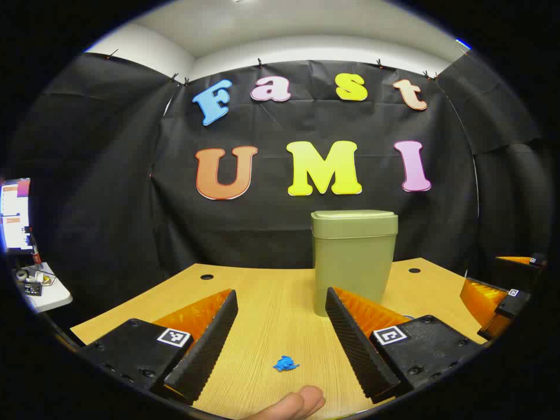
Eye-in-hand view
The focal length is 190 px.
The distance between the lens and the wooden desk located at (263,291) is 52.8 cm.
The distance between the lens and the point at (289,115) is 81.4 cm.
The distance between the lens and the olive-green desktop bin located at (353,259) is 34.3 cm.
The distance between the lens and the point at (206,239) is 78.8 cm.
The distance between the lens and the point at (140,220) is 70.4 cm.
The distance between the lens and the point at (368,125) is 78.6 cm.
